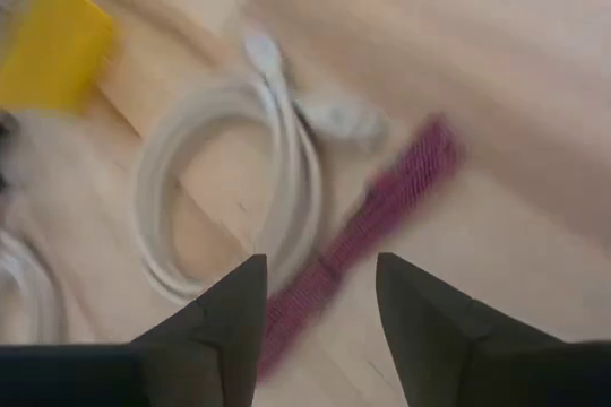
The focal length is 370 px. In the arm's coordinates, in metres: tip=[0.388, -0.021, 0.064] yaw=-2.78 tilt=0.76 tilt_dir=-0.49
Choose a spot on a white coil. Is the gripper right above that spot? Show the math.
White coil: at (259, 180)
Where the gripper would land: (396, 270)
Gap right in the picture ~ -0.077 m
Gap up in the picture ~ 0.053 m
Picture right, in the arm's axes = (cos(yaw), sin(yaw)) = (cos(-2.78), sin(-2.78)) = (-0.935, -0.354)
Picture up, in the arm's axes = (-sin(yaw), cos(yaw)) = (0.354, -0.935)
Move = gap right * picture right + gap up * picture up = -0.077 * (-0.935, -0.354) + 0.053 * (0.354, -0.935) = (0.091, -0.022) m
New position = tip + move = (0.388, -0.021) + (0.091, -0.022) = (0.479, -0.043) m
Distance to move = sqrt(0.091**2 + (-0.022)**2) = 0.094 m
Lined up (within 0.02 m)? 0.094 >= 0.02, so no
